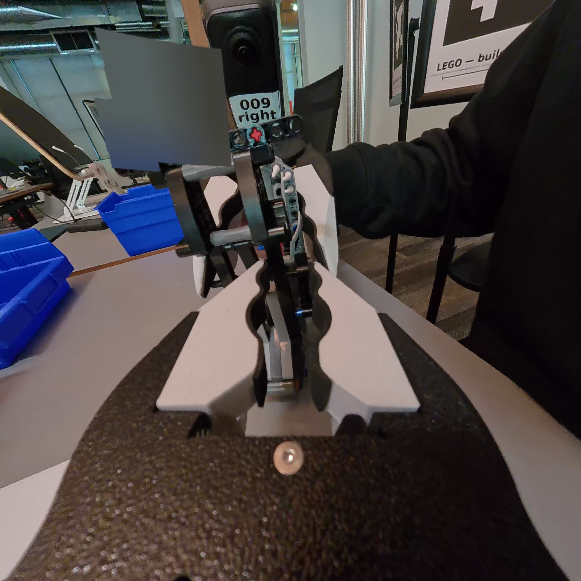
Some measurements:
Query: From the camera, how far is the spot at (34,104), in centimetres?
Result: 474.4 centimetres.
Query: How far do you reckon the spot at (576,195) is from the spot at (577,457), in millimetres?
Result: Straight line: 159 millimetres.
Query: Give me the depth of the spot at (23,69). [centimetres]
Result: About 445.1 centimetres from the camera.
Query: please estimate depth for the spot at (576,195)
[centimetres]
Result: About 15.6 centimetres.
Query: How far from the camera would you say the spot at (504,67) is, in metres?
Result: Roughly 0.231 metres.
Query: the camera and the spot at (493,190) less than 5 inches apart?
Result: Nope
